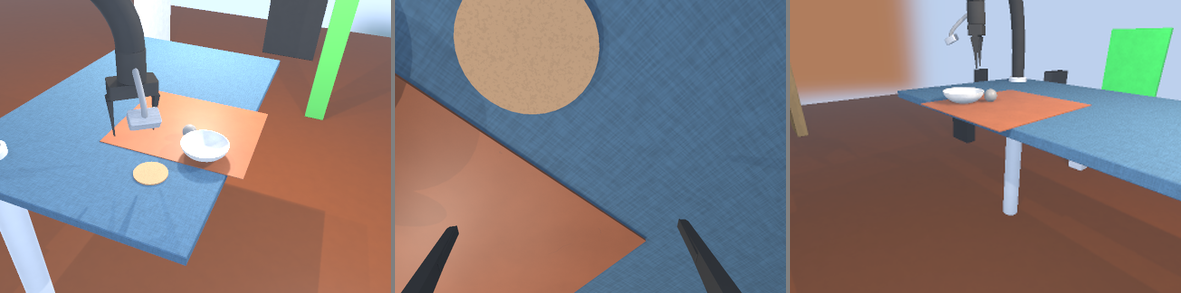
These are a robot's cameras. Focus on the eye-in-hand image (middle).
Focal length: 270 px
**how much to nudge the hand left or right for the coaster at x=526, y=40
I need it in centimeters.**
left by 2.5

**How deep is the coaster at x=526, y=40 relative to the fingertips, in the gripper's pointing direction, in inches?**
3.6

